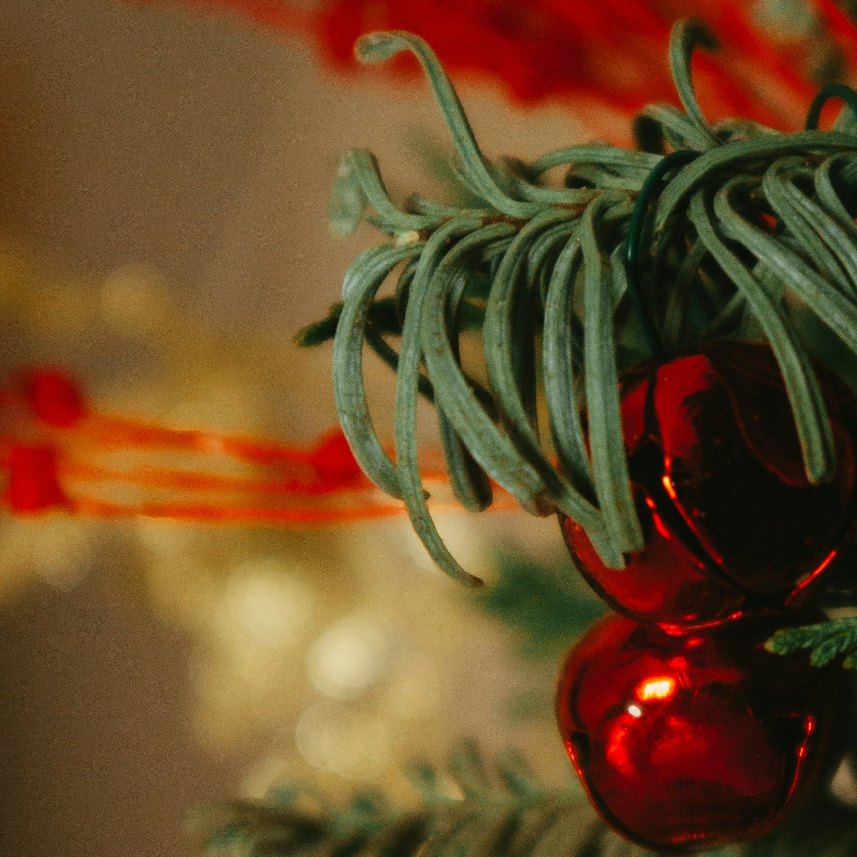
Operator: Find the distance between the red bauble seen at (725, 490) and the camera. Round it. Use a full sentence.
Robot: Seen from the camera, the red bauble seen at (725, 490) lies at a depth of 18 cm.
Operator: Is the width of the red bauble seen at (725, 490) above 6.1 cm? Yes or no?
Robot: No
